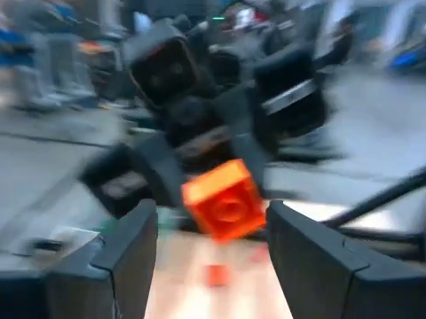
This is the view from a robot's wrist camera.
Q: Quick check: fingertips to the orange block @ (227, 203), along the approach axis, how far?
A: 25 millimetres.
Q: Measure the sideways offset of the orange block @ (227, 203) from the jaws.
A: Right 9 millimetres.
